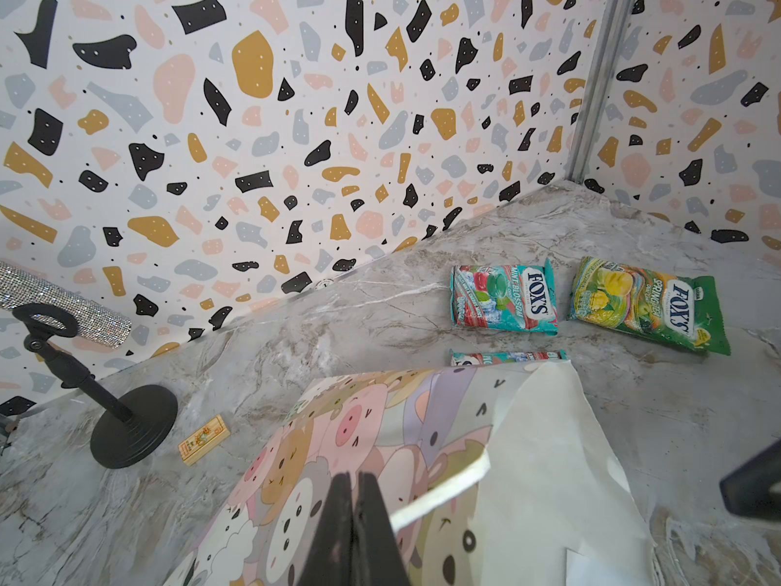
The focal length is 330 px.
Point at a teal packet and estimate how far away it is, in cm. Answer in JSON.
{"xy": [500, 298], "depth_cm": 47.1}
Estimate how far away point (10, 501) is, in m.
0.427
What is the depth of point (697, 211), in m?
0.583
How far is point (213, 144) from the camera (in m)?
0.451
